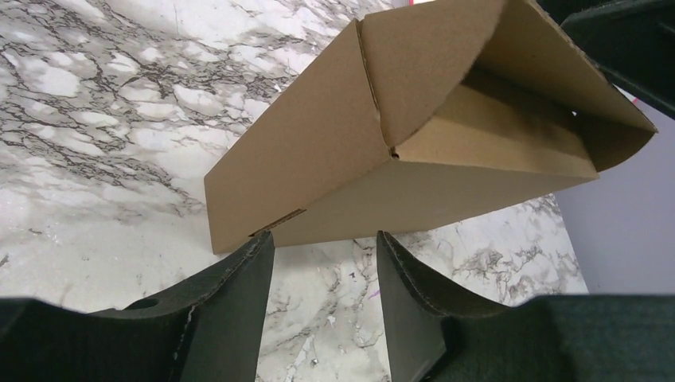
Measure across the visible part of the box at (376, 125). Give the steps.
True size: about 21.6 cm
Opposite edges: (222, 158), (603, 79)
Apparent size = sqrt((603 - 222)^2 + (158 - 79)^2) = 389 px
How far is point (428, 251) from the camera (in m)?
0.404
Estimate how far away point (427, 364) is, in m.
0.066
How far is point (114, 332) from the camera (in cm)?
4.5
